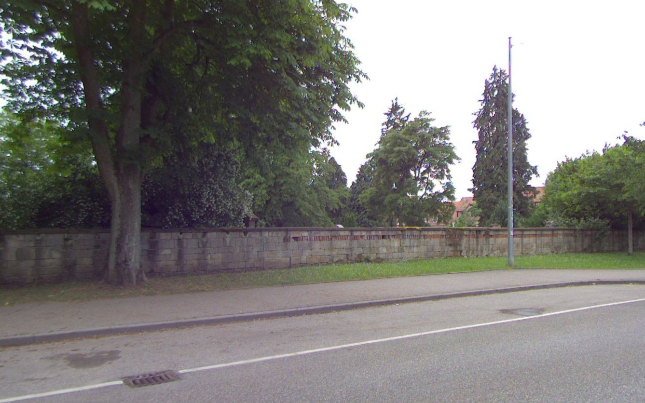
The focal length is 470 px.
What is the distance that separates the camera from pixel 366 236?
17.9 metres

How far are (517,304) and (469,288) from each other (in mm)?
2075

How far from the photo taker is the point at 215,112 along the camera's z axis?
19709 millimetres

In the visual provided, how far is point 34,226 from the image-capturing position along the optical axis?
12.1 m

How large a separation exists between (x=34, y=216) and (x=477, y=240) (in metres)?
17.2

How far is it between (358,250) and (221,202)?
546 centimetres

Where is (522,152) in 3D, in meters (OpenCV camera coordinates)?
(22.17, -5.28, 52.76)

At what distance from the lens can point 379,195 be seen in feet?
183

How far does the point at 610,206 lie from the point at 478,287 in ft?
71.5

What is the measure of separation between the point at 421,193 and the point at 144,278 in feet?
173

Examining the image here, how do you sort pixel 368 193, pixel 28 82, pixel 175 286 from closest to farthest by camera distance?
pixel 175 286
pixel 28 82
pixel 368 193

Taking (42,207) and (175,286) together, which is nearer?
(175,286)

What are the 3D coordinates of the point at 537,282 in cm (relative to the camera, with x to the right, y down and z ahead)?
(593, 215, 1304)

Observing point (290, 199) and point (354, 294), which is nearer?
point (354, 294)

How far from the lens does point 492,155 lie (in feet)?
176

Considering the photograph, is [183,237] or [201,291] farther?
[183,237]

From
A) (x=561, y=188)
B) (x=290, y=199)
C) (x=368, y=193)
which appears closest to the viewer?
(x=561, y=188)

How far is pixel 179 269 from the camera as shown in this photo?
1392 centimetres

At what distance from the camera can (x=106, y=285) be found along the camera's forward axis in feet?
36.0

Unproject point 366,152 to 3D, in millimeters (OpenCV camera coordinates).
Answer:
(4953, -5262, 53109)

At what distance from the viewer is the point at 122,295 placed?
991cm

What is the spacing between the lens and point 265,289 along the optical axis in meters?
10.8

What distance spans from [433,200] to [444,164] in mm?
4905
